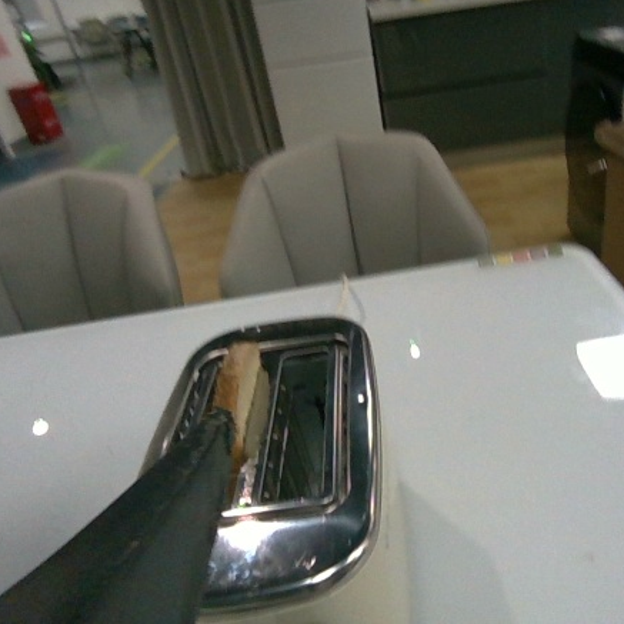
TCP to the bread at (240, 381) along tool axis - 213 millimeters
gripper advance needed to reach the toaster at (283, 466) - 191 millimeters
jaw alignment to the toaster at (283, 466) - 76 millimeters to the left / 222 millimeters down
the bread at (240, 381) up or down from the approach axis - down
